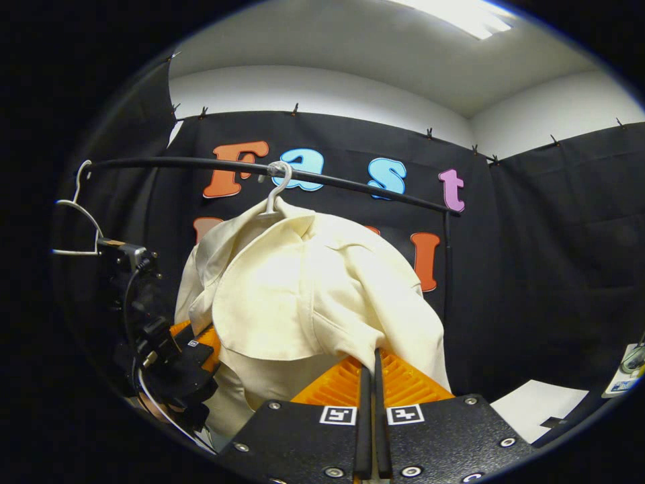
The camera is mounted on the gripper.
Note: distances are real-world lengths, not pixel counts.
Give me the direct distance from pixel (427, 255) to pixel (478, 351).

33 in

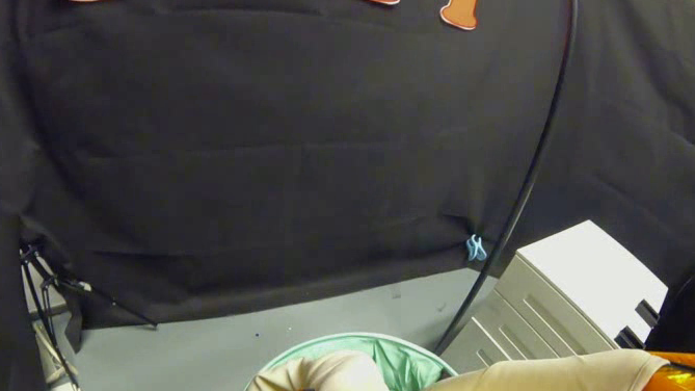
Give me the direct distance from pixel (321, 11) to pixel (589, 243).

38 in

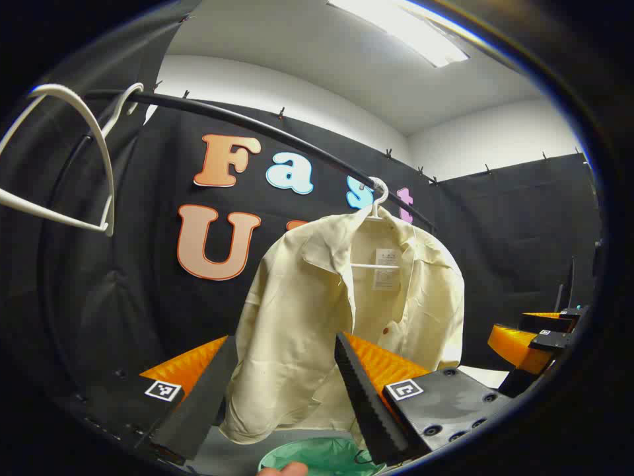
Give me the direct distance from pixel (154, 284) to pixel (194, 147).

27 in

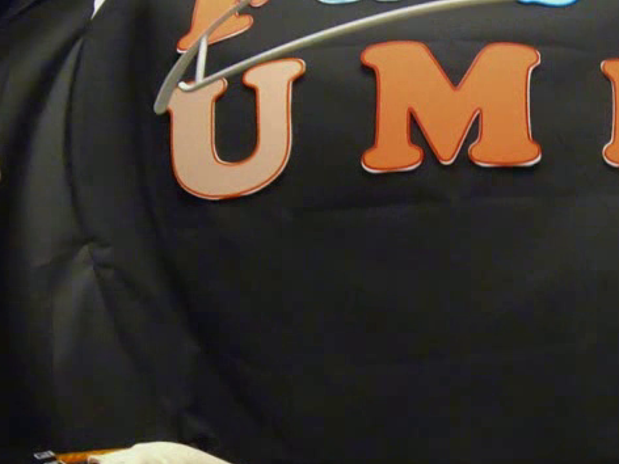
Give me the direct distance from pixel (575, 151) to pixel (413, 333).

23 in

